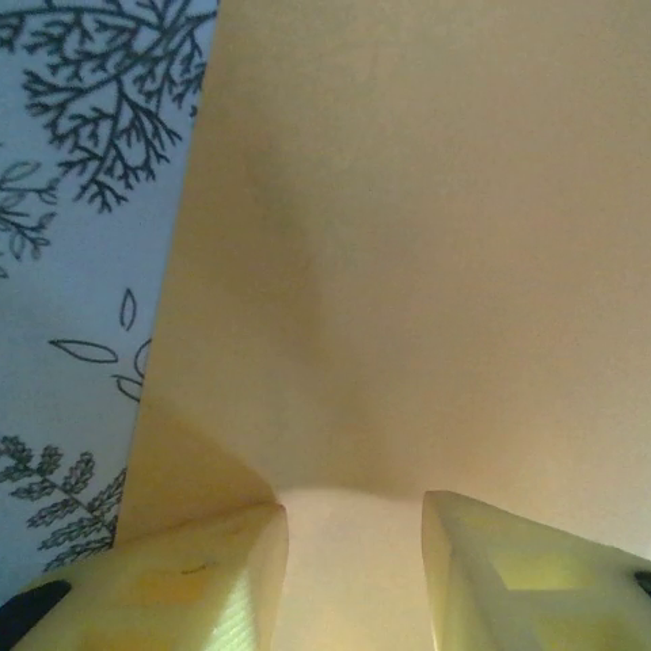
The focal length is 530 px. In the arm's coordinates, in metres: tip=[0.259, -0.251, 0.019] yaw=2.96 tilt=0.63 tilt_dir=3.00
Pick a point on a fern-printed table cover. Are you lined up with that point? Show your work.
Fern-printed table cover: at (50, 109)
Spot straight below the gripper: (330, 501)
Error right in the picture ≈ -0.032 m
Error up in the picture ≈ 0.069 m
Picture right, in the arm's axes = (cos(yaw), sin(yaw)) = (cos(2.96), sin(2.96)) = (-0.984, 0.181)
Picture up, in the arm's axes = (-sin(yaw), cos(yaw)) = (-0.181, -0.984)
Move = error right * picture right + error up * picture up = -0.032 * (-0.984, 0.181) + 0.069 * (-0.181, -0.984) = (0.019, -0.074) m
New position = tip + move = (0.259, -0.251) + (0.019, -0.074) = (0.278, -0.325) m
Distance to move = sqrt(0.019^2 + (-0.074)^2) = 0.076 m
Lined up (within 0.02 m)? 0.076 >= 0.02, so no
